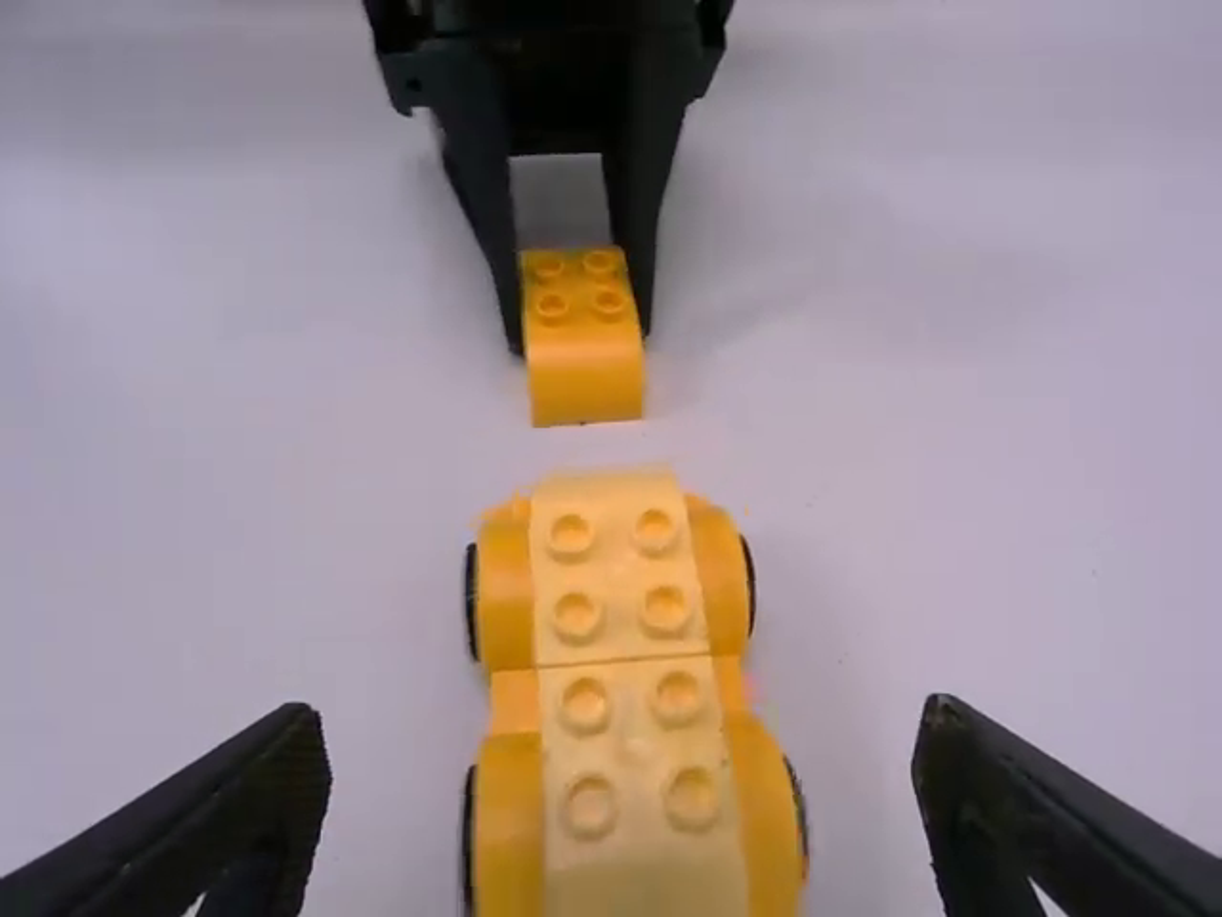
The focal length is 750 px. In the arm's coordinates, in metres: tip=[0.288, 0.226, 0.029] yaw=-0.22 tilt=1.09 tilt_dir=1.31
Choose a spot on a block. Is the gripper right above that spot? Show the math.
Block: at (579, 306)
Where the gripper would land: (606, 798)
Gap right in the picture ≈ -0.007 m
Gap up in the picture ≈ 0.133 m
Picture right, in the arm's axes = (cos(yaw), sin(yaw)) = (cos(-0.22), sin(-0.22)) = (0.976, -0.218)
Picture up, in the arm's axes = (-sin(yaw), cos(yaw)) = (0.218, 0.976)
Move = gap right × picture right + gap up × picture up = -0.007 × (0.976, -0.218) + 0.133 × (0.218, 0.976) = (0.022, 0.131) m
Goal = tip + move = (0.288, 0.226) + (0.022, 0.131) = (0.310, 0.357) m
Distance to move = √(0.022² + 0.131²) = 0.133 m
Lined up (within 0.02 m)? 0.133 ≥ 0.02, so no
